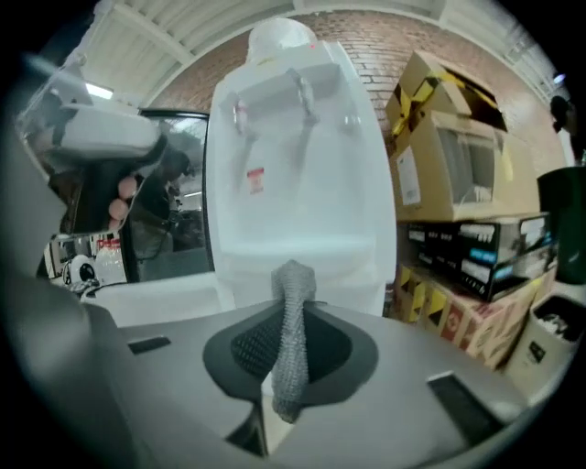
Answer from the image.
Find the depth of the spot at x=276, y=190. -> 22.3cm
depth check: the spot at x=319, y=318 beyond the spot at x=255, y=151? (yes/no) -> no
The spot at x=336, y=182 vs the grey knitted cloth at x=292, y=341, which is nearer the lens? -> the grey knitted cloth at x=292, y=341
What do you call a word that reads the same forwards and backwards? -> A palindrome
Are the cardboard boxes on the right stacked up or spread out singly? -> They are stacked on top of one another.
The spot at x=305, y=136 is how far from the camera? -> 19.9cm
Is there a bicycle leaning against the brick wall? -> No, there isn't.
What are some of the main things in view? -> A white plastic basin-like object, cardboard boxes, a brick wall, a grey cloth and a gripper
